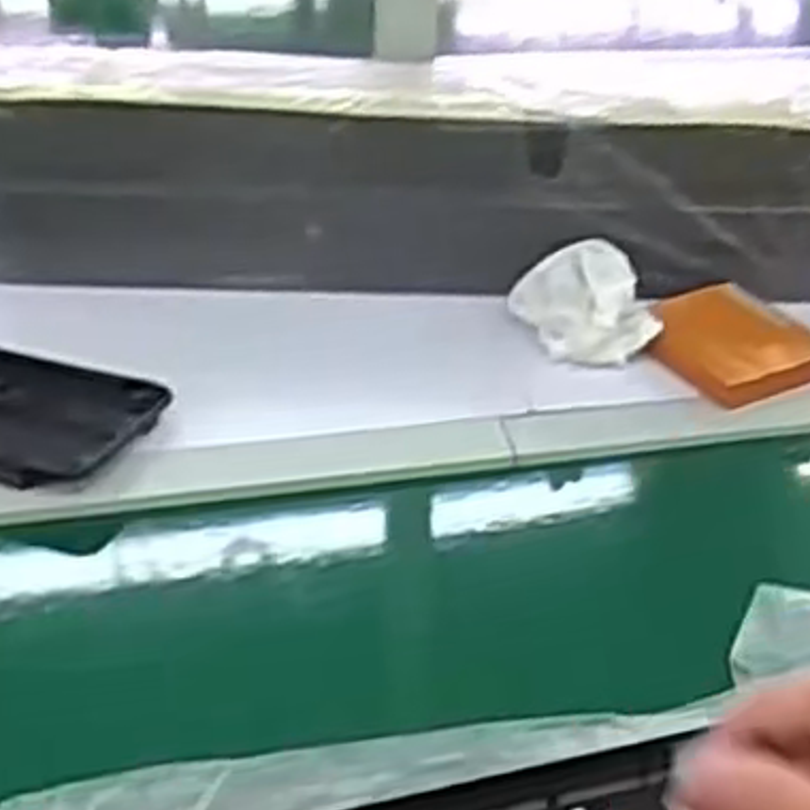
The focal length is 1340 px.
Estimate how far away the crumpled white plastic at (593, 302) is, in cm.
89.5
